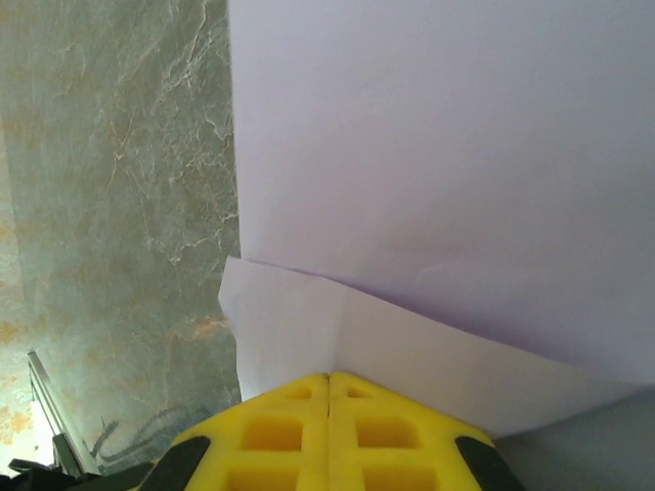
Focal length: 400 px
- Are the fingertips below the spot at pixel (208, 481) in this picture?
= No
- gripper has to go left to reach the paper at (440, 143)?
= No
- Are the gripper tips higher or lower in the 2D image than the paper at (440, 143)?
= Lower
